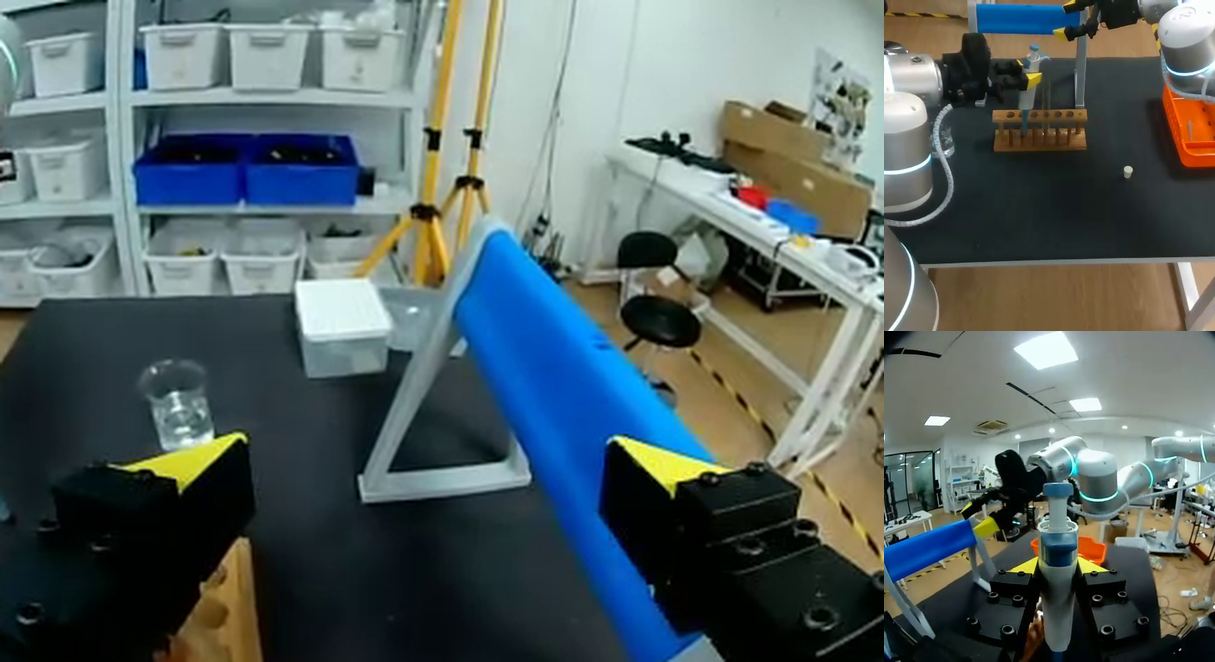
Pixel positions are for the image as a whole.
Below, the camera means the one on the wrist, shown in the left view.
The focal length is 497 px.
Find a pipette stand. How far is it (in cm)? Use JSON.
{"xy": [551, 402], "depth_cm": 22.0}
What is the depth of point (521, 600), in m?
0.334
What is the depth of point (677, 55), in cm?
253.3
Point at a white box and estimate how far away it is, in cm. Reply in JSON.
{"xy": [343, 327], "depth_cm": 56.8}
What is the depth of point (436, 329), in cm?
35.1
